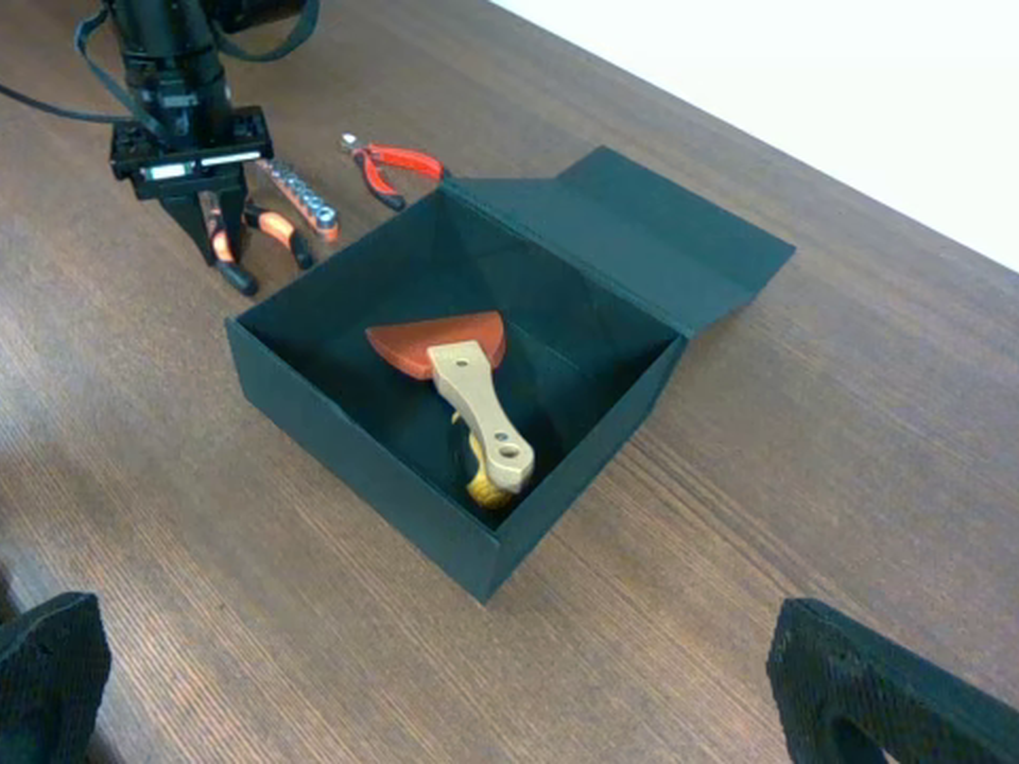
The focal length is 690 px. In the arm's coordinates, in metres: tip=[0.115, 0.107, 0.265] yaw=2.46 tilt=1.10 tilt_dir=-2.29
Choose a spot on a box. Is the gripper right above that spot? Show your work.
Box: pixel (606, 257)
Spot straight below the gripper: below the image
Offset right in the image ≈ 0.125 m
Offset up in the image ≈ 0.323 m
Image right, in the arm's axes = (cos(yaw), sin(yaw)) = (cos(2.46), sin(2.46)) = (-0.777, 0.630)
Image up, in the arm's axes = (-sin(yaw), cos(yaw)) = (-0.630, -0.777)
Move = offset right × image right + offset up × image up = 0.125 × (-0.777, 0.630) + 0.323 × (-0.630, -0.777) = (-0.301, -0.172) m
New position = tip + move = (0.115, 0.107) + (-0.301, -0.172) = (-0.186, -0.065) m
Distance to move = √((-0.301)² + (-0.172)²) = 0.347 m
Lined up (within 0.02 m)? 0.347 ≥ 0.02, so no
